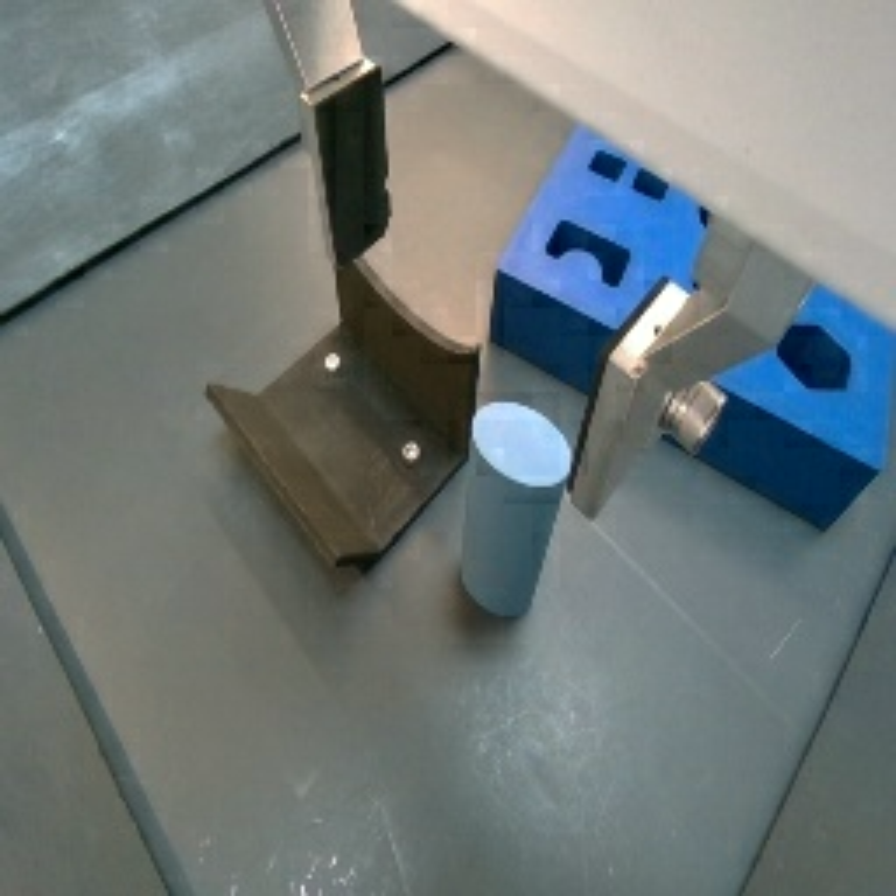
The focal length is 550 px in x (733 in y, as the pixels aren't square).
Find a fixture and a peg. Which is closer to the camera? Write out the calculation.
Fixture: at (351, 439), depth ≈ 33.9 cm
Peg: at (516, 505), depth ≈ 22.7 cm
Compare the depths: 22.7 < 33.9
Closer: peg
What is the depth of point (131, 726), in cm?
27.0
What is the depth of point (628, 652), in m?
0.29
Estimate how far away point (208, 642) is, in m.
0.29
